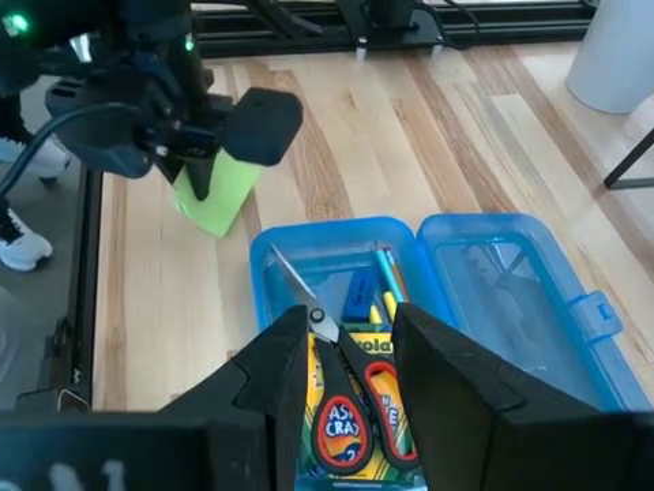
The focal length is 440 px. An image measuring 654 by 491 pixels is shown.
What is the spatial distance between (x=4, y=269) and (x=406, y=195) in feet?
4.208

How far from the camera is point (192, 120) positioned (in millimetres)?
302

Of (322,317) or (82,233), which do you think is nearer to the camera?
(322,317)

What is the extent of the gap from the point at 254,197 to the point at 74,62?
0.670 feet

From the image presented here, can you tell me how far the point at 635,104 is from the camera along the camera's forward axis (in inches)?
22.56

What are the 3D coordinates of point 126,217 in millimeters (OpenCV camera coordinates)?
(-186, -26, 396)

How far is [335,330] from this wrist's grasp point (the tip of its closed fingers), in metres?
0.211

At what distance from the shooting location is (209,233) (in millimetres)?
397

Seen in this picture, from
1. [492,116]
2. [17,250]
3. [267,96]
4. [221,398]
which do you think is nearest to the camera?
[221,398]

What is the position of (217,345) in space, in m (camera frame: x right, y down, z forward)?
(-0.086, 0.078, 0.340)

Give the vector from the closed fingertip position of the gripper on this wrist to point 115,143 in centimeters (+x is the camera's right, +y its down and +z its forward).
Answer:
(-12.8, -7.8, 13.9)

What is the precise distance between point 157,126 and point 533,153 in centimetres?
42.8

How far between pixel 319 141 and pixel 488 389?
44.3 cm

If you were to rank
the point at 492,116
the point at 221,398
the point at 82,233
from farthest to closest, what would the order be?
1. the point at 492,116
2. the point at 82,233
3. the point at 221,398

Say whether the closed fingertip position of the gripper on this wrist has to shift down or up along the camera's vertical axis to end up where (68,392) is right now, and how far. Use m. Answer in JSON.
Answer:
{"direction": "down", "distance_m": 0.073}

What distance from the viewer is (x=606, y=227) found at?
464 mm

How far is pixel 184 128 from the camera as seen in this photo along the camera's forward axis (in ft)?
0.981

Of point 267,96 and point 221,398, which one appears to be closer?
point 221,398

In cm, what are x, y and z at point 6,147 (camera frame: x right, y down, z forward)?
(-98.8, -30.0, 129.8)

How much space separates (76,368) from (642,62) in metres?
0.646

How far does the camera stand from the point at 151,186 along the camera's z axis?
1.380 feet

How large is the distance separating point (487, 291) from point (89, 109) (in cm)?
34.1

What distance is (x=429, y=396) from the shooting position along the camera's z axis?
0.080 meters

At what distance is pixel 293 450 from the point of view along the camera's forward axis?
80 mm

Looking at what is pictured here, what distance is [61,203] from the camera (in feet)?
4.521

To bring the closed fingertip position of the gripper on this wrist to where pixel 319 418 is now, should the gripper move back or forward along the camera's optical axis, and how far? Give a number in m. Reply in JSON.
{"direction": "forward", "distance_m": 0.169}

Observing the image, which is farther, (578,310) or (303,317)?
(578,310)
